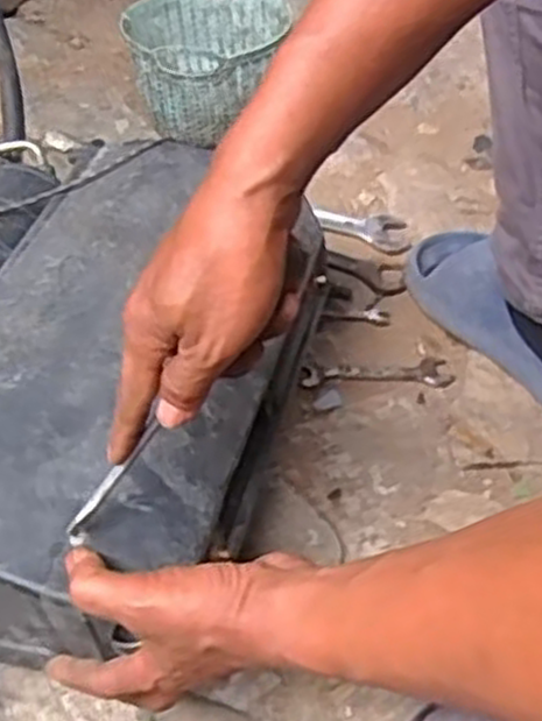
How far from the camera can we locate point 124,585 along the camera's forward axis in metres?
0.45

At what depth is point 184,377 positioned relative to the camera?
1.359 ft

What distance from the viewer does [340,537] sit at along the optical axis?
714 mm

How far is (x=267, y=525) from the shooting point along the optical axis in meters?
0.70

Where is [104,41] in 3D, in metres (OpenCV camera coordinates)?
(-0.218, -0.418, 1.097)

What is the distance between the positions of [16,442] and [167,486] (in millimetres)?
93

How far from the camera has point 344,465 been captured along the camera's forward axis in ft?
2.48

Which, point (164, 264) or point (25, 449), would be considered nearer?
point (164, 264)

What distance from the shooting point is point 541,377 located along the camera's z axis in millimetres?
771

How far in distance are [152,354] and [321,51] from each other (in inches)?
6.28

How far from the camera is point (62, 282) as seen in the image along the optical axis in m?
0.62

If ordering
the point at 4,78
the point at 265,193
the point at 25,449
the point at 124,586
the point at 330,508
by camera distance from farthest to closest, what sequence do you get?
the point at 4,78, the point at 330,508, the point at 25,449, the point at 124,586, the point at 265,193

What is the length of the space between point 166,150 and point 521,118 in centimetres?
28.1

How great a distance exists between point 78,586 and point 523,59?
46.7cm

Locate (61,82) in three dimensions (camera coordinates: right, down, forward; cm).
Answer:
(-25.9, -34.4, 103.7)

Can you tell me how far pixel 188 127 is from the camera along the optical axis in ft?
3.08

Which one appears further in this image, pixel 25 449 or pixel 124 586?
pixel 25 449

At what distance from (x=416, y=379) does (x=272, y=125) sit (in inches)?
19.28

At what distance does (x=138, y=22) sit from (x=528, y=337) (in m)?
0.56

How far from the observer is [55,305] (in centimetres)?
60.0

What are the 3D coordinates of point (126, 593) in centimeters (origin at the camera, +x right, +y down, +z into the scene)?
(-7.1, 11.0, 44.3)

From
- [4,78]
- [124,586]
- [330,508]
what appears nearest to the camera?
[124,586]
